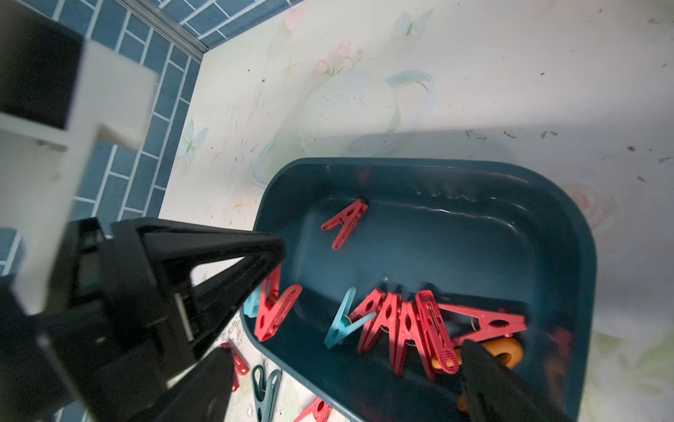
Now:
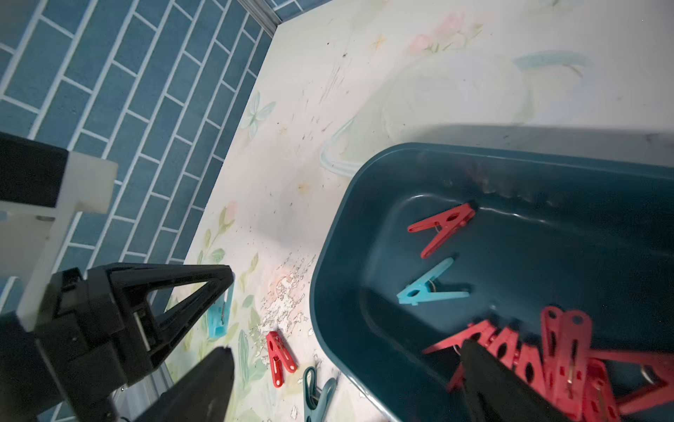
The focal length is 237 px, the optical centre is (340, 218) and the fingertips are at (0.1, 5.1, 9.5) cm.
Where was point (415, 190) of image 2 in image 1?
[326, 194]
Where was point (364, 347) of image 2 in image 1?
[296, 336]
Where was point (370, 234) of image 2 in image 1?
[295, 237]
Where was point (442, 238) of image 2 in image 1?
[345, 231]
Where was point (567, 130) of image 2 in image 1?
[422, 133]
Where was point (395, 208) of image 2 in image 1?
[311, 212]
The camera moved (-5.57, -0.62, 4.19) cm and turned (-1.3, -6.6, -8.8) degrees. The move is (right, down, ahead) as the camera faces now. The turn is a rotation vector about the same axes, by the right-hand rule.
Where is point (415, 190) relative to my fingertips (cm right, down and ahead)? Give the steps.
Match in image 1: (326, 194)
Lens distortion: small
Without the rotation = (326, 194) rotated by (1.3, 6.6, 8.8) degrees = (357, 189)
Shift in x = 357 - 415 = -58 px
Pixels from centre = 357 - 340 = 17 px
Depth = (focal length · move right - pixels from centre · move ahead) / shift = (237 · (-5.57) - 17 · 4.19) / (-58) = (-1320.09 - 71.23) / (-58) = -1391.32 / (-58) = 24.0 cm
Right of the camera ≈ 7.7 cm
Down from the camera ≈ -2.7 cm
Offset = (right, down, depth) - fingertips = (7.7, -2.7, 24.0) - (0.1, 5.1, 9.5) = (7.6, -7.8, 14.5) cm
Would closing now pinch that exact spot? no
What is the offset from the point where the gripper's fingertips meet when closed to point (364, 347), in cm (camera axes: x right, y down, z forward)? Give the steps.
Match in image 1: (296, 336)
Lens distortion: small
Without the rotation = (296, 336) rotated by (1.3, 6.6, 8.8) degrees = (307, 321)
Shift in x = 307 - 364 = -57 px
Pixels from centre = 307 - 340 = -33 px
Depth = (focal length · move right - pixels from centre · move ahead) / shift = (237 · (-5.57) - (-33) · 4.19) / (-57) = (-1320.09 - (-138.27)) / (-57) = -1181.82 / (-57) = 20.7 cm
Right of the camera ≈ 2.1 cm
Down from the camera ≈ 10.5 cm
Offset = (right, down, depth) - fingertips = (2.1, 10.5, 20.7) - (0.1, 5.1, 9.5) = (2.0, 5.4, 11.2) cm
Would closing now pinch that exact spot? no
